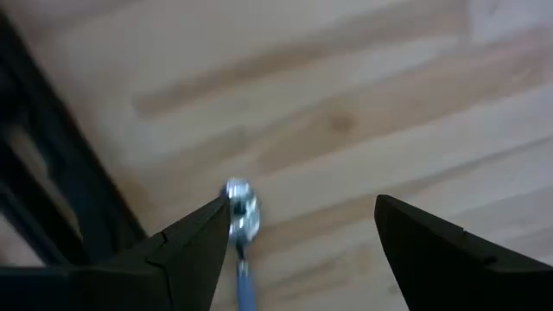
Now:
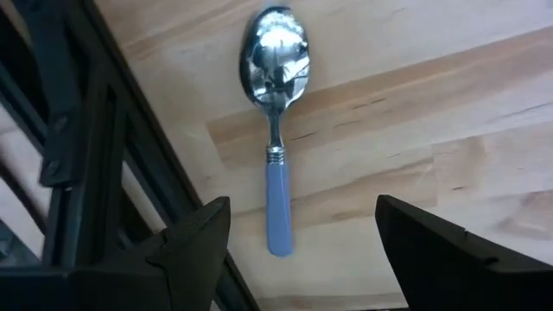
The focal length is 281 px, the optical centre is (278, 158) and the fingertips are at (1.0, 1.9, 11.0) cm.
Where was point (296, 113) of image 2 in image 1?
[254, 241]
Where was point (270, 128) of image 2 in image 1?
[238, 251]
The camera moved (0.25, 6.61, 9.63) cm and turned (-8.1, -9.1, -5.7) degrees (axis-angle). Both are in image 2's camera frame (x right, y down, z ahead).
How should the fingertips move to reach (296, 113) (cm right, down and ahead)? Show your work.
Same point in image 1: (254, 241)
Lens distortion: small
Corrected for the turn = (254, 241) rotated by (8.1, 9.1, 5.7) degrees = (293, 199)
Parallax in y = 199 − 113 = 86 px
Pixels from centre = 199 − 158 = 41 px
Depth = (focal length × move down − pixels from centre × move ahead) / parallax = (281 × 6.61 − 41 × 9.63) / 86 = (1857.41 − 394.83) / 86 = 1462.58 / 86 = 17.0 cm
Right of the camera = (x − centre x) × depth / focal length = (296 − 278) × 17.0 / 281 = 1.1 cm
Down from the camera = (y − centre y) × depth / focal length = (113 − 158) × 17.0 / 281 = -2.7 cm
From the fingertips = (right, down, depth) − fingertips = (1.1, -2.7, 17.0) − (1.0, 1.9, 11.0) = (0.1, -4.6, 6.0) cm
Is that point where the fingertips would close? no
